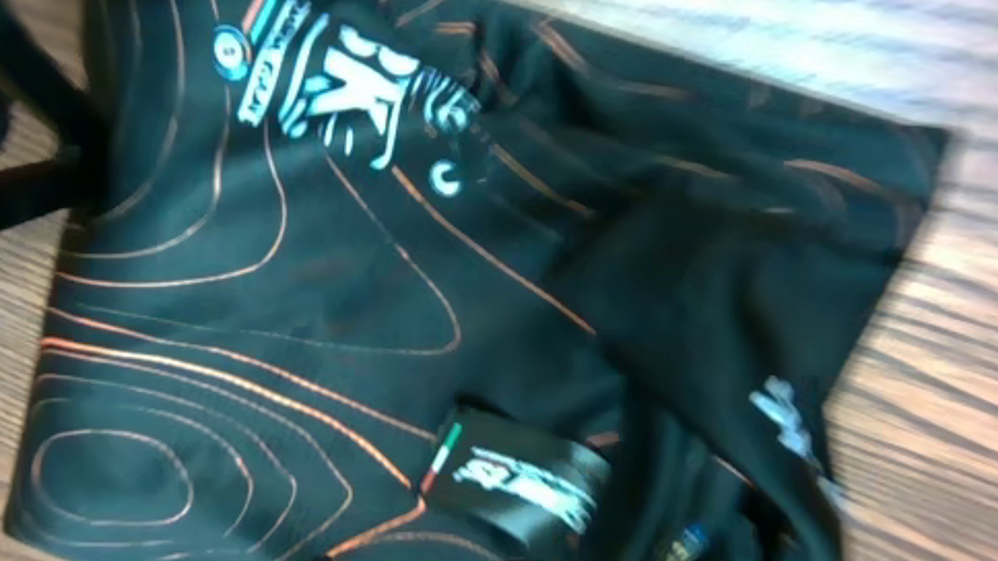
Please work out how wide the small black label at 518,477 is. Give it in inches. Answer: Best guess: 1.1 inches.
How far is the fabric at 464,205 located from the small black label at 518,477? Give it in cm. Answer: Best guess: 7.3 centimeters.
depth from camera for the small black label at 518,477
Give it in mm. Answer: Looks like 178 millimeters.
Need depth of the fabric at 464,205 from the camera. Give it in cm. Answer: That's 16.9 centimeters.
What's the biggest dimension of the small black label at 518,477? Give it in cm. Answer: Best guess, 4.3 centimeters.
